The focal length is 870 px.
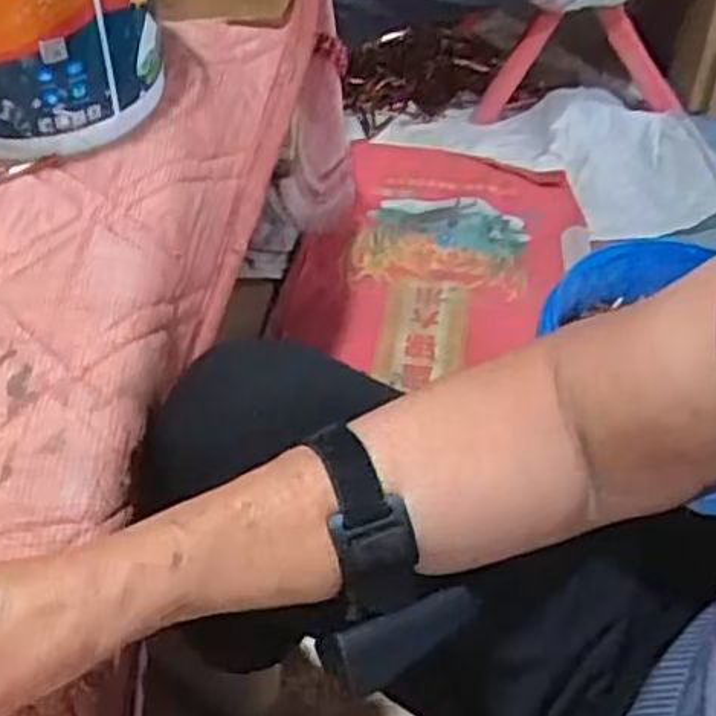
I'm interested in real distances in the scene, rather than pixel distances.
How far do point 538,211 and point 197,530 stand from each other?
1.086m

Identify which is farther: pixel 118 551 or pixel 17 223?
pixel 17 223

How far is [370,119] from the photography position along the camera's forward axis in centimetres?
150.6

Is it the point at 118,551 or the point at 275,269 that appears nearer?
the point at 118,551

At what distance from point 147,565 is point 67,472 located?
4.75 inches

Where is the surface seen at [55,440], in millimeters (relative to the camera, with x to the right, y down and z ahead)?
(-162, 44, 456)

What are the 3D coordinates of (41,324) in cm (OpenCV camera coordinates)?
(-19.2, -2.0, 51.3)

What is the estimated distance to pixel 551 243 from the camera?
4.320 ft

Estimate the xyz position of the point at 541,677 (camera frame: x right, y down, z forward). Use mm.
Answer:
(91, 159, 454)

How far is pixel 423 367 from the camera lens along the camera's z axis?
113.5 cm

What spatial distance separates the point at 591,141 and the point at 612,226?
0.725 feet

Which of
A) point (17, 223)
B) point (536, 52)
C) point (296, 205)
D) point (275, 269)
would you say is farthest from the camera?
point (536, 52)

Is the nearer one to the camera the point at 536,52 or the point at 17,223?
the point at 17,223

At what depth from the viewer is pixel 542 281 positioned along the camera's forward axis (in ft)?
4.100

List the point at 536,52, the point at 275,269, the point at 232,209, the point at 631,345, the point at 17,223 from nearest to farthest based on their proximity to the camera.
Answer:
1. the point at 631,345
2. the point at 17,223
3. the point at 232,209
4. the point at 275,269
5. the point at 536,52

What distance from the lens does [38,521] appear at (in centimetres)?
42.7

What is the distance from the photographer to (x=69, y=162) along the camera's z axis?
2.009 ft

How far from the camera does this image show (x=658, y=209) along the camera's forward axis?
4.466ft

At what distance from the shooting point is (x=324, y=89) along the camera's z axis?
3.623 ft

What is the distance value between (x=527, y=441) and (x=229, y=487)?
138 mm

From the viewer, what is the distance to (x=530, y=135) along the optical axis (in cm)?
149.1

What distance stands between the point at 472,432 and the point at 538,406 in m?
0.033

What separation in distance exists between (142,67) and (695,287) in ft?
1.397
